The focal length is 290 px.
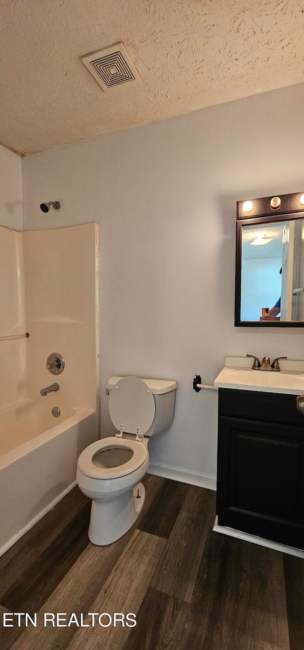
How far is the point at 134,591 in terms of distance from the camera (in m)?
1.20

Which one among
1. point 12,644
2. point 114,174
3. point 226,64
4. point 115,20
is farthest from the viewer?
point 114,174

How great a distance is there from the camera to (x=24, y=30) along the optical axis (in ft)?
4.13

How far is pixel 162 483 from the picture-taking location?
1.92m

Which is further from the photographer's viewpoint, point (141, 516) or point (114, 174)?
point (114, 174)

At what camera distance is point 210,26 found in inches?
48.6

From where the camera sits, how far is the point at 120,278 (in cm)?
203

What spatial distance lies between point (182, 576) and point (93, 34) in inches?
95.5

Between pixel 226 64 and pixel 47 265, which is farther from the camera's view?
pixel 47 265

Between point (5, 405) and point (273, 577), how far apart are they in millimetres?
1975

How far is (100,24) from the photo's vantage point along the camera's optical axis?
1.22 meters

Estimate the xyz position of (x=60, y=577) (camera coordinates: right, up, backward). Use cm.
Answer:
(-40, -111, -126)

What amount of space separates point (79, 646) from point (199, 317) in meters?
1.54

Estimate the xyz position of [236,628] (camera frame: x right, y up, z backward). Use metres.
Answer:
(0.32, -1.13, -1.07)

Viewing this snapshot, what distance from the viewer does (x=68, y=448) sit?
1856 mm

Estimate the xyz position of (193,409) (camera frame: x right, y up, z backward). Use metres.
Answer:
(0.27, -0.55, -1.89)

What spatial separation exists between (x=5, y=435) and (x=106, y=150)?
86.0 inches

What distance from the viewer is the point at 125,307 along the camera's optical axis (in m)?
2.03

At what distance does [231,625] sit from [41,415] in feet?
5.72

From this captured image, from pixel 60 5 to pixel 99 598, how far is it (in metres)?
2.40

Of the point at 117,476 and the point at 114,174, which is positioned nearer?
the point at 117,476

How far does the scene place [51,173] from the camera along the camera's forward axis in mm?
2213

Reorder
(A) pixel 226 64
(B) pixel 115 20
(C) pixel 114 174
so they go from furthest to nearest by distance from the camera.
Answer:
(C) pixel 114 174 > (A) pixel 226 64 > (B) pixel 115 20
